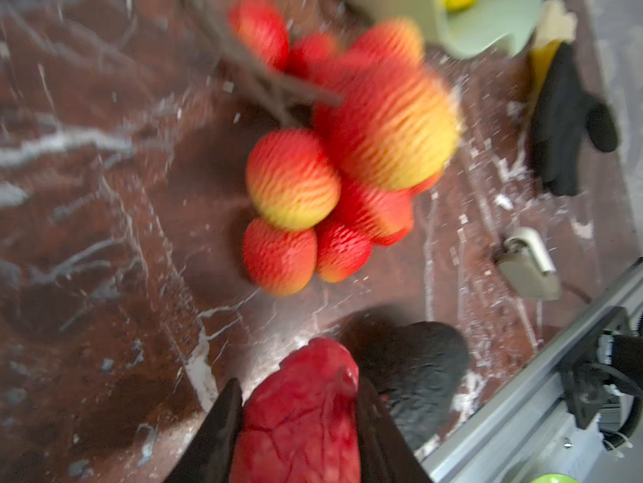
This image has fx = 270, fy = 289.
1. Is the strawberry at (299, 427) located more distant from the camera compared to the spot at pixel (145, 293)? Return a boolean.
False
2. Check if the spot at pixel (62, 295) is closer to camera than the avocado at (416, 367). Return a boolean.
True
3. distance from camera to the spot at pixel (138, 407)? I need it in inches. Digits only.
4.6
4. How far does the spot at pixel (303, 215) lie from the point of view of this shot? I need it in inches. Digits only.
3.8
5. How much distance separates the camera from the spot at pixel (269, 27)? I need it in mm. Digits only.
130
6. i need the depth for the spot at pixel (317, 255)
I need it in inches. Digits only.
5.7
